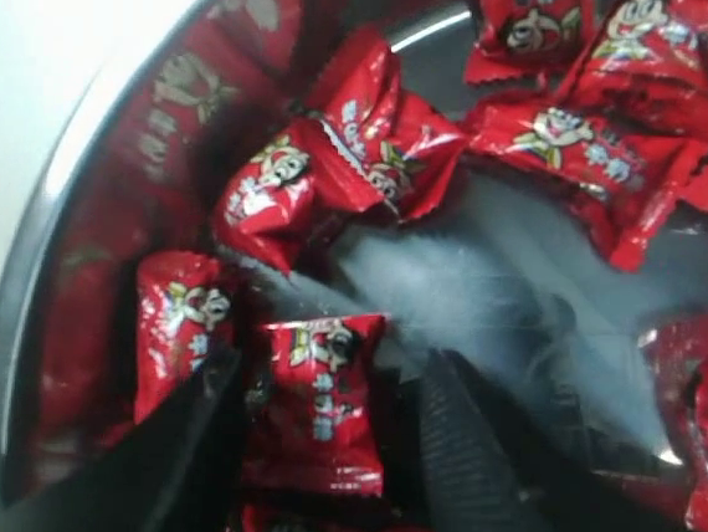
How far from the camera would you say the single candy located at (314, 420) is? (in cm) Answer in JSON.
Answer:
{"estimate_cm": 12.1}
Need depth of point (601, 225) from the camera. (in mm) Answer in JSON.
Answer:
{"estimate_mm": 123}
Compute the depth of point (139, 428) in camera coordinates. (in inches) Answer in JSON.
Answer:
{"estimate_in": 3.4}
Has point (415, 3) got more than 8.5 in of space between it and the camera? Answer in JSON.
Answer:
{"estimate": false}
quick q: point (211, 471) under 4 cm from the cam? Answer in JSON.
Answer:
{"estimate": false}
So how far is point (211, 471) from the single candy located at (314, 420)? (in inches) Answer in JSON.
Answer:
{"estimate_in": 1.3}
